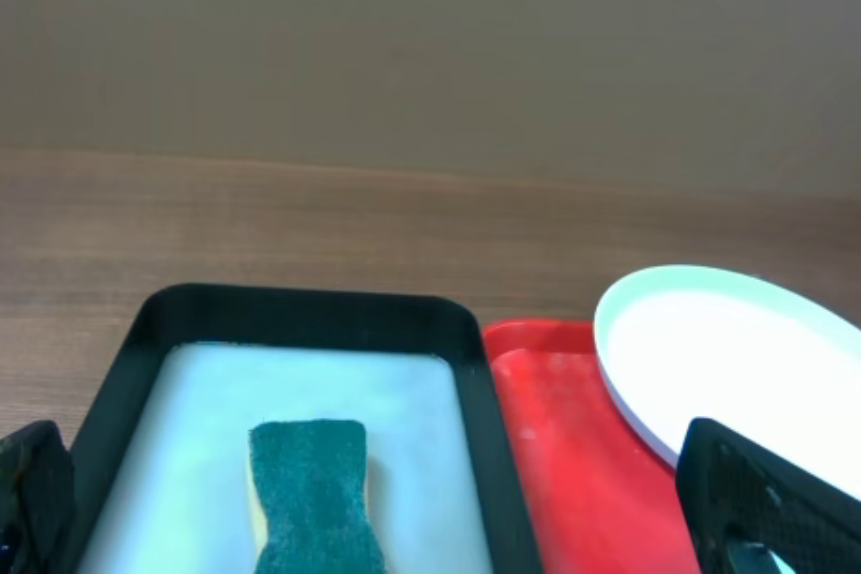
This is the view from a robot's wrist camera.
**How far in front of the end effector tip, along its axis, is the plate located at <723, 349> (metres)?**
Still 0.242 metres.

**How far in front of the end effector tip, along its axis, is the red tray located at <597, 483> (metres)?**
Still 0.144 metres.

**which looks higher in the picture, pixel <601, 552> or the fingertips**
In the picture, the fingertips appear higher than pixel <601, 552>.

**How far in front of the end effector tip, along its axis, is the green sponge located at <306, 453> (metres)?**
Still 0.125 metres.

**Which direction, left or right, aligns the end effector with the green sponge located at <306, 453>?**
Left!

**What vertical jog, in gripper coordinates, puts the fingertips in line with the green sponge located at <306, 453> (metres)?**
Move 0.127 metres down.

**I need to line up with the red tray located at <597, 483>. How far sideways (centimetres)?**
It comes to 10.9 centimetres right.

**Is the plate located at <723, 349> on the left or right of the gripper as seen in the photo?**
I'm going with right.

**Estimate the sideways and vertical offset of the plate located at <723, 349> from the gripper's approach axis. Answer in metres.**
It's 0.219 metres right and 0.159 metres down.

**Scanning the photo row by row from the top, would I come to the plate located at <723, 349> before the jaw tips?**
Yes.

